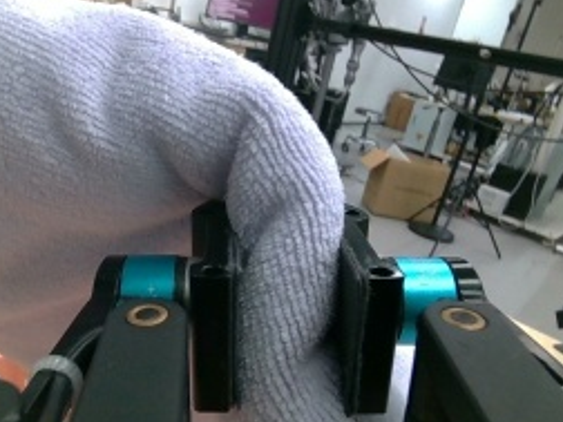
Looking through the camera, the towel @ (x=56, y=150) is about 0.3 feet away.
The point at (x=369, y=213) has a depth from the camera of 10.3 feet.
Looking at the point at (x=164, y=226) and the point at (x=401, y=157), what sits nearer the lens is the point at (x=164, y=226).
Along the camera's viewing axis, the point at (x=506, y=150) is 11.7 feet out.
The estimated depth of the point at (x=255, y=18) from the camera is 12.4 feet.
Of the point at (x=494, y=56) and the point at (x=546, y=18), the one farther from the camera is the point at (x=546, y=18).
